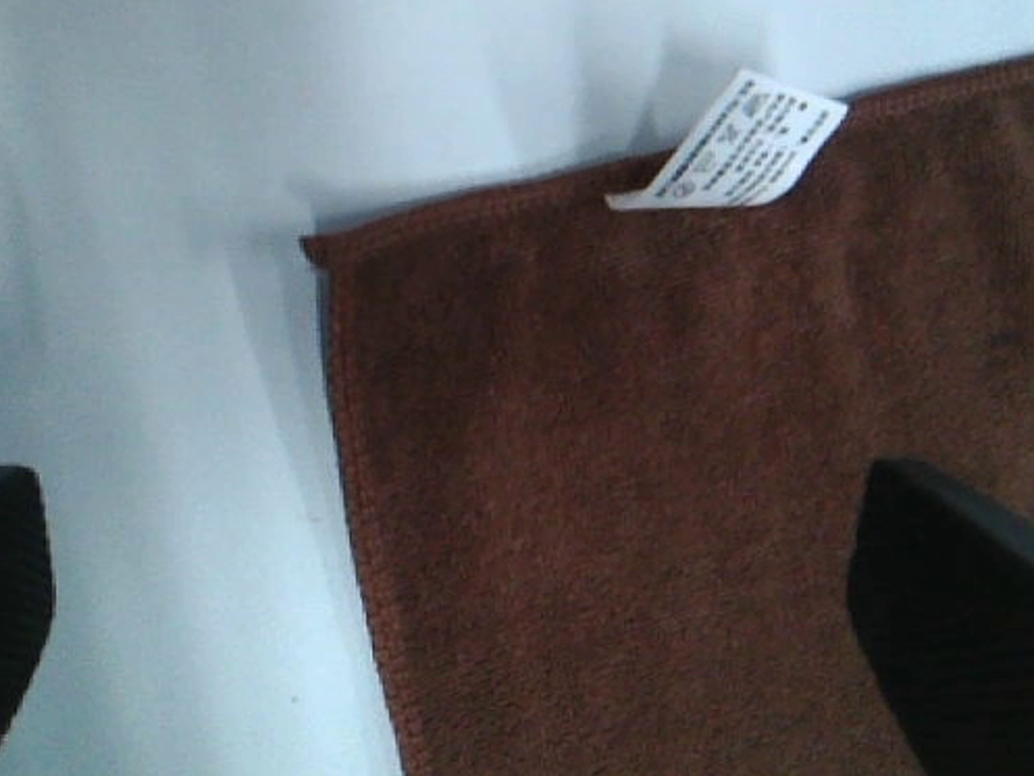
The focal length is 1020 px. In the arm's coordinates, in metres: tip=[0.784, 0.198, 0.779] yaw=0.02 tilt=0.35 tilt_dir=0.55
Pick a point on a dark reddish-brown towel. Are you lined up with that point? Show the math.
Dark reddish-brown towel: pixel (612, 421)
Spot straight below the gripper: (351, 399)
Error right in the image ≈ 0.049 m
Error up in the image ≈ -0.009 m
Image right, in the arm's axes = (cos(yaw), sin(yaw)) = (cos(0.02), sin(0.02)) = (1.000, 0.020)
Image up, in the arm's axes = (-sin(yaw), cos(yaw)) = (-0.020, 1.000)
Move = error right · image right + error up · image up = 0.049 · (1.000, 0.020) + (-0.009) · (-0.020, 1.000) = (0.049, -0.008) m
New position = tip + move = (0.784, 0.198) + (0.049, -0.008) = (0.833, 0.190) m
Length of the move = √(0.049² + (-0.008)²) = 0.050 m
Lined up (within 0.02 m)? 0.050 ≥ 0.02, so no
